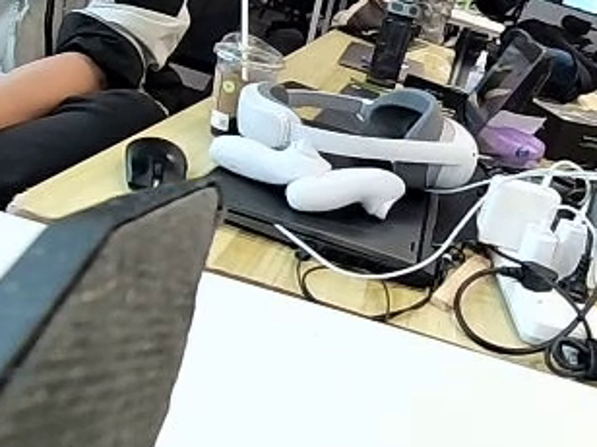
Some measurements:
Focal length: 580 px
Guess how far the point at (415,387) is from the lens. (Unit: cm)
around 43.6 cm

how far away is the point at (361,184) from the camera in this shot
(Unit: cm)
around 60.5 cm

Find how much deeper the point at (154,14) is than the point at (421,347) in this image. (Unit: cm)
around 46.8 cm

The point at (415,387) to the point at (154,14), how far, in cm?
around 74.5 cm

Checking: how far is the point at (344,173) from my camera right now, in cm?
around 60.9 cm

Depth ordering question: the point at (157,250) in front of the point at (504,347) relative to the camera? Answer yes or no.
yes

How far does the point at (157,250) sit from the point at (421,347), in cm?
around 42.8 cm

